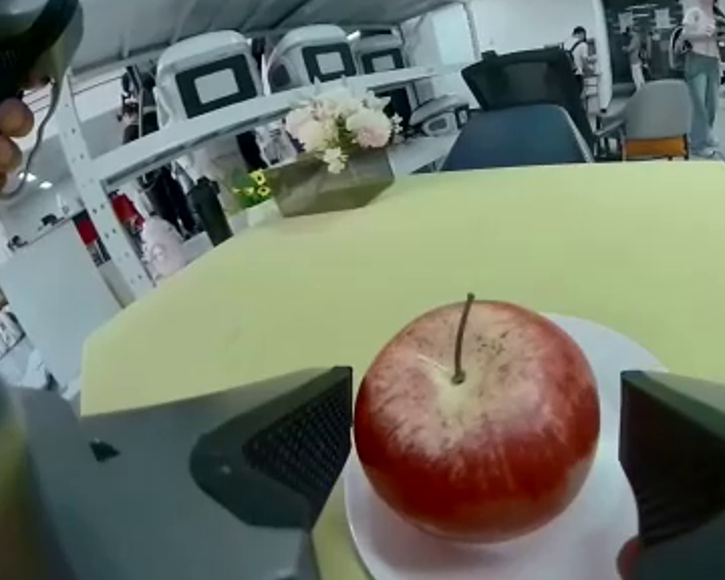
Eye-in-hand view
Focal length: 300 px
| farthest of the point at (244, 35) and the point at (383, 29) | The point at (383, 29). |
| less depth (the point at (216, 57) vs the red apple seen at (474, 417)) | The red apple seen at (474, 417). |
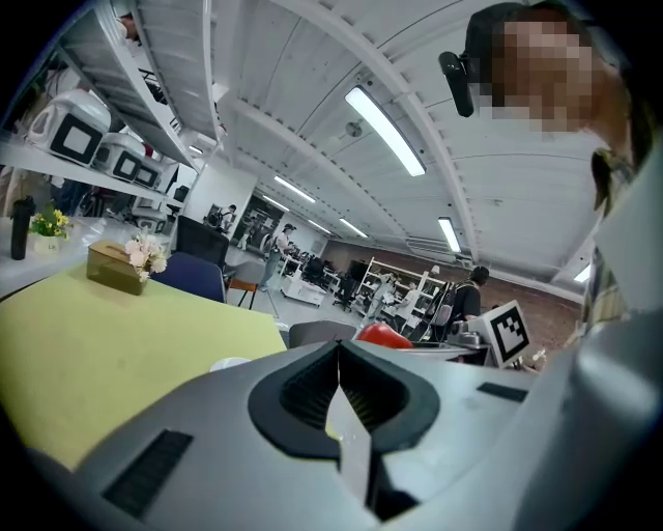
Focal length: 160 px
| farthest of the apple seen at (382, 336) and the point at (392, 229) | The point at (392, 229). |
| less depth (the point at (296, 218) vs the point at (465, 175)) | The point at (465, 175). |
